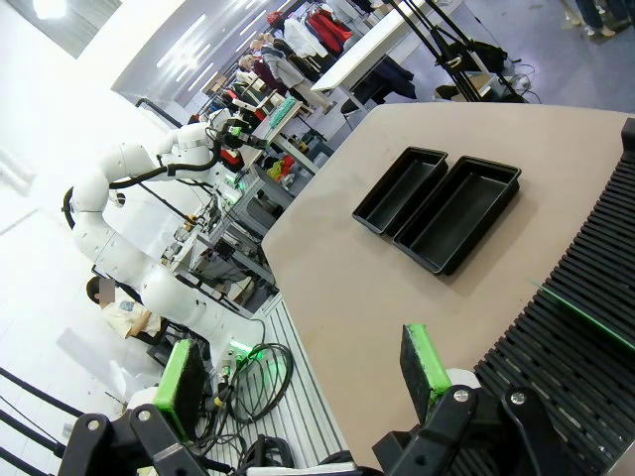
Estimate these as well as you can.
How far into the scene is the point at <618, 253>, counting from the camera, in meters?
0.269 m
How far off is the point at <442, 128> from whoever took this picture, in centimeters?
71.3 cm
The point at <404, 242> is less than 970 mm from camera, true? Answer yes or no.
Yes
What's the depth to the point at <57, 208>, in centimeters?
340.9 cm
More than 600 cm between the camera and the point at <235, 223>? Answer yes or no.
No
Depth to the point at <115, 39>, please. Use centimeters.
304.9 cm
